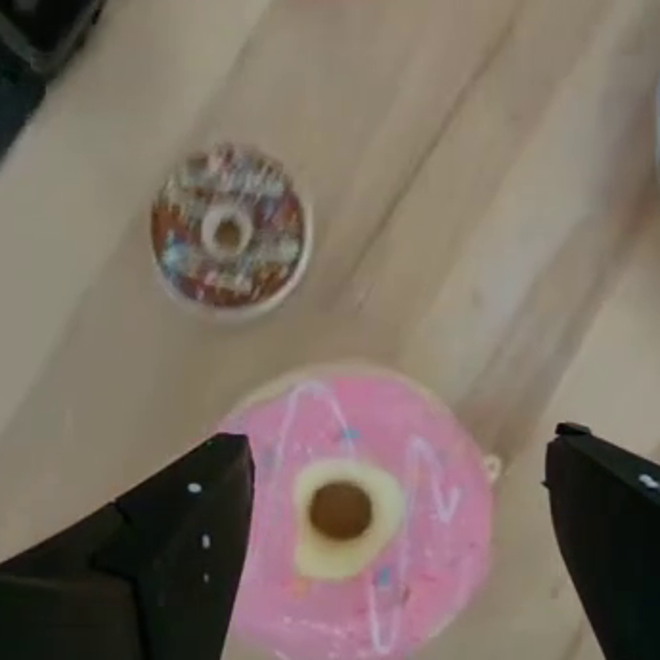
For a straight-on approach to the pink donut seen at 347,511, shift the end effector 0.008 m to the left and 0.050 m down.
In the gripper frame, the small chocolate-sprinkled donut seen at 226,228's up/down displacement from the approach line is 0.024 m up.
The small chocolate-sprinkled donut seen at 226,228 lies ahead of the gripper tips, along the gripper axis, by 0.079 m.
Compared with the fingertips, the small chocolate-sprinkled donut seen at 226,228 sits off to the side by 0.042 m to the left.
